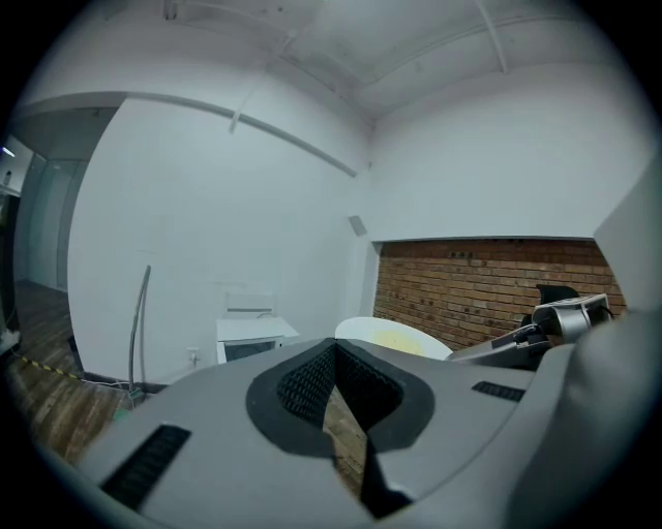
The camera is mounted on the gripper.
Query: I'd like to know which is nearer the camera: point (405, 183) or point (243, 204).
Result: Point (243, 204) is in front.
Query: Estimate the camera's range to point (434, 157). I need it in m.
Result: Point (434, 157) sits about 0.965 meters away.
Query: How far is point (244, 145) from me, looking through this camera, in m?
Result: Looks like 0.831 meters.
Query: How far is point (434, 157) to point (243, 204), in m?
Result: Roughly 1.458 meters.
